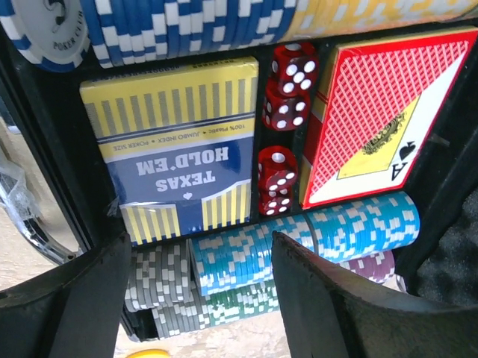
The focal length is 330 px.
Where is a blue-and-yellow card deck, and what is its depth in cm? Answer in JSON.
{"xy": [172, 115], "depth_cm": 12.4}
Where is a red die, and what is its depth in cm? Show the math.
Pixel: (277, 159)
Edges: (277, 145), (277, 191)
Apparent size = 191 - 145 = 46 px
Real size ≈ 2.4 cm
Distance from the camera = focal length * real size / apparent size = 330 * 2.4 / 46 = 17.2 cm
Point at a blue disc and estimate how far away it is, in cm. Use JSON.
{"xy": [174, 27], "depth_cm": 8.7}
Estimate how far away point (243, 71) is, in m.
0.120
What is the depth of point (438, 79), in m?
0.144
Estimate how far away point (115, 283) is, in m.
0.116
